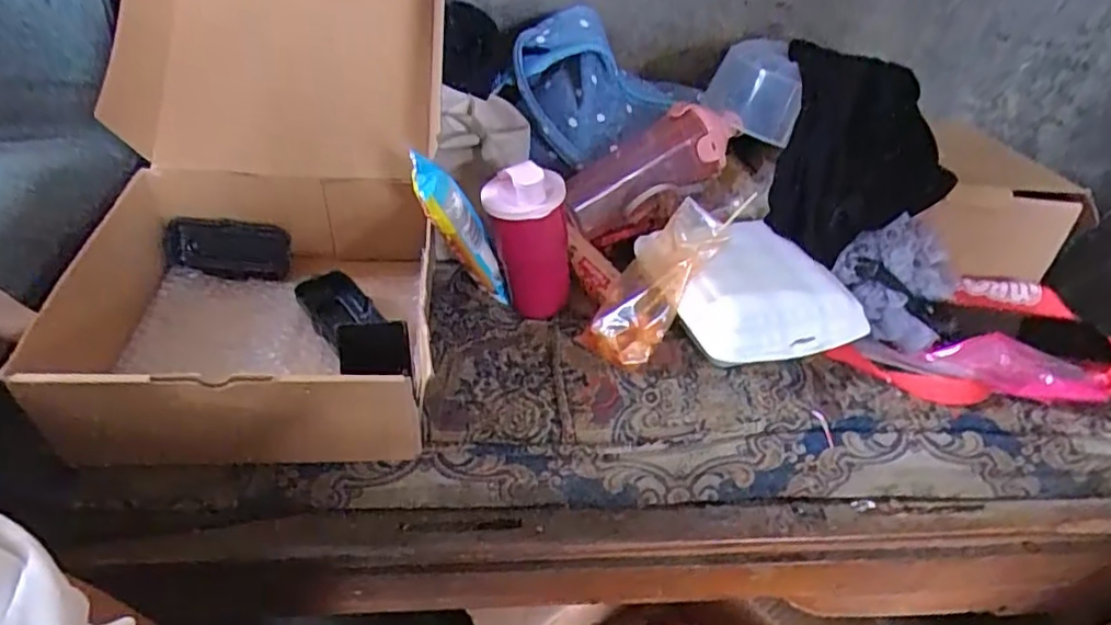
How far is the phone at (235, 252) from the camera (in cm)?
66.1
